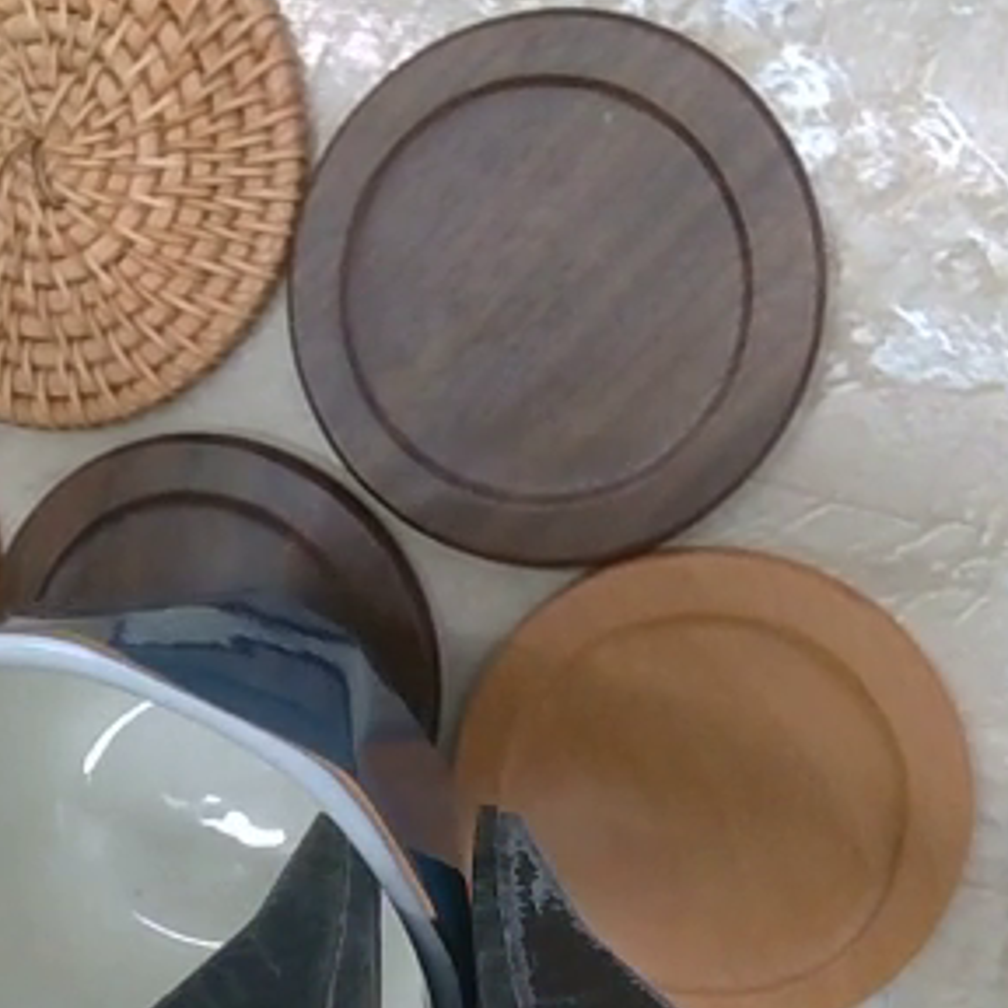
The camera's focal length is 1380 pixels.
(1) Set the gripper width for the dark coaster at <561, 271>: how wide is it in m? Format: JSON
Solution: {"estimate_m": 0.088}
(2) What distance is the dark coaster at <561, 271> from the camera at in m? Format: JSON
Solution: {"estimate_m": 0.227}
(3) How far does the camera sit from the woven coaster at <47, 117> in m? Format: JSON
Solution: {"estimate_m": 0.240}
